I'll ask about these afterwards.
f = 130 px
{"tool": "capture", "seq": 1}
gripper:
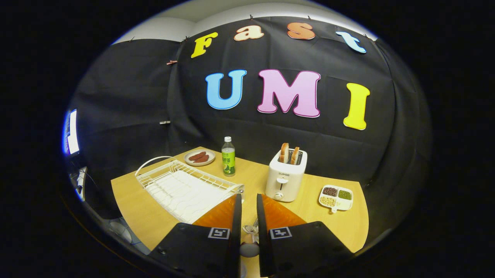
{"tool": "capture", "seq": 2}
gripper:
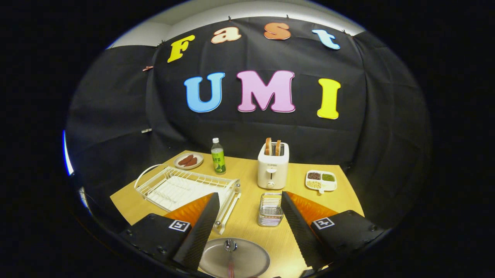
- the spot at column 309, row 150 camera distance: 0.777 m
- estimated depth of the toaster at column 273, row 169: 0.446 m
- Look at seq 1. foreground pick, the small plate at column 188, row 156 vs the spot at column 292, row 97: the spot at column 292, row 97
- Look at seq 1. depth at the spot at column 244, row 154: 0.828 m
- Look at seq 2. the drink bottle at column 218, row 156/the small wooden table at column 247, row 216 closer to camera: the small wooden table
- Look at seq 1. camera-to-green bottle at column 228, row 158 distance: 0.534 m
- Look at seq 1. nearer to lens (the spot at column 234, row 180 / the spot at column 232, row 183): the spot at column 232, row 183
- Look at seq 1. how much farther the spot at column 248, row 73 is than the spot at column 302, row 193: 0.187 m
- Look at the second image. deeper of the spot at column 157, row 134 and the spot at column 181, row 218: the spot at column 157, row 134
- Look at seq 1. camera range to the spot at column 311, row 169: 0.694 m
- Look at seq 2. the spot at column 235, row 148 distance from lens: 0.850 m
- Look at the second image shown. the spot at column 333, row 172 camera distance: 0.573 m
